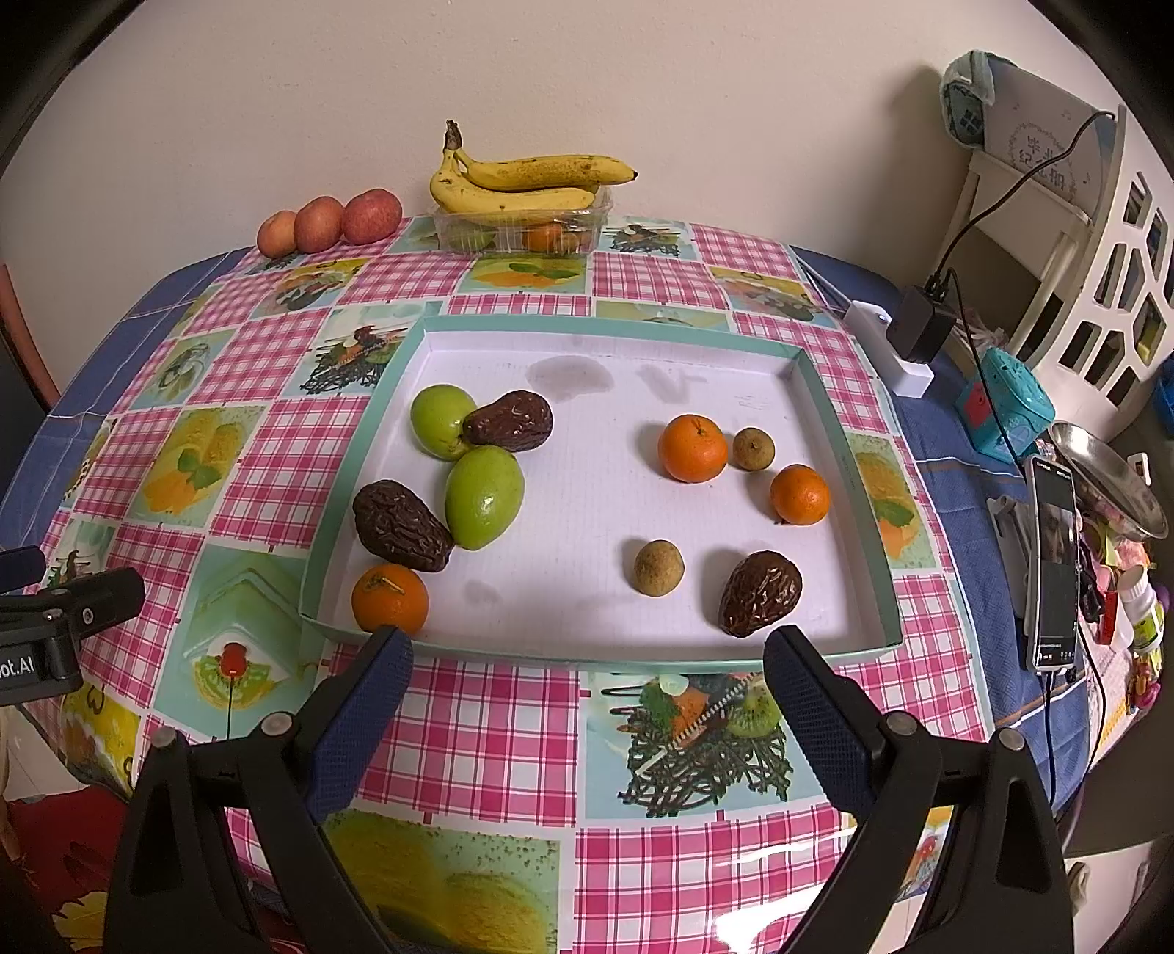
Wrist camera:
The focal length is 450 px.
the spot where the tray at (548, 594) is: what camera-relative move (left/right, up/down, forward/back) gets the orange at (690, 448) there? Left by 74 mm, down by 73 mm, back by 20 mm
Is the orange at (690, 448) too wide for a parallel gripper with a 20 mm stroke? Yes
